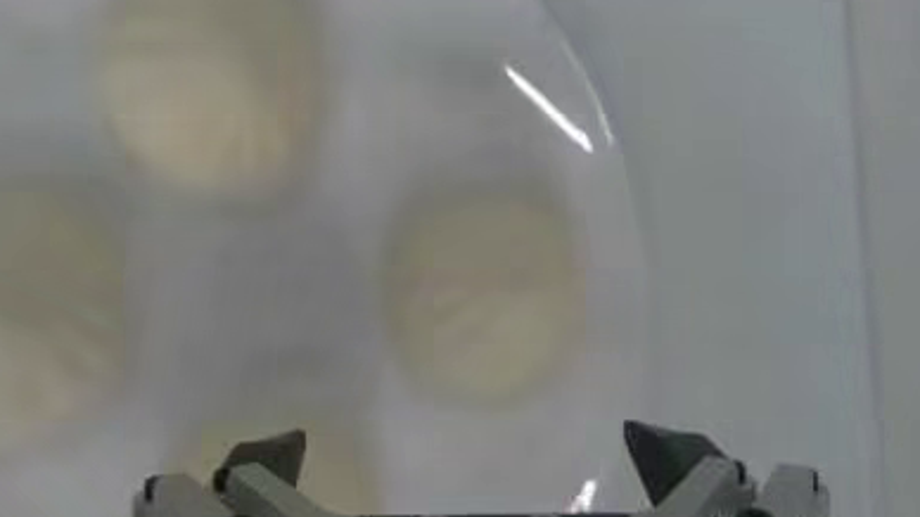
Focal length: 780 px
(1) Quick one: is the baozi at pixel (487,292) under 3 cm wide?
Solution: no
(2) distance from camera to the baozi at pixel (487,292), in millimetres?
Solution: Roughly 317 mm.
